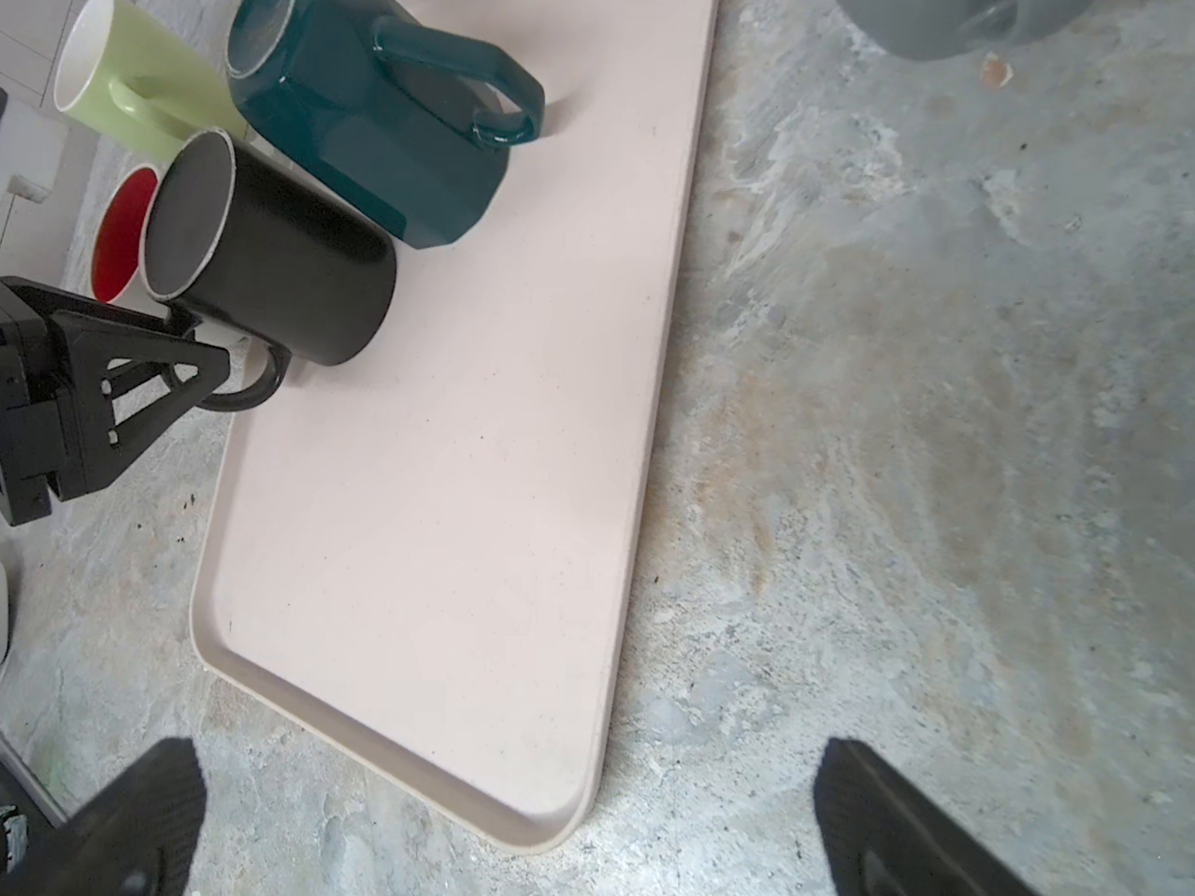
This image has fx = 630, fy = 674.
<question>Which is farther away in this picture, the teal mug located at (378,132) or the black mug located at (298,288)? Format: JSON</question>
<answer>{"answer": "black mug"}</answer>
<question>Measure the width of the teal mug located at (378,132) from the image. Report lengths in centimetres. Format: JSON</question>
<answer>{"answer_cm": 7.4}</answer>
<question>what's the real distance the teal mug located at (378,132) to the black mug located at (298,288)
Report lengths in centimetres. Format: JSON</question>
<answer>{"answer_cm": 8.4}</answer>
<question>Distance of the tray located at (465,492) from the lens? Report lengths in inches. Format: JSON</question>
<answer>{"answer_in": 11.4}</answer>
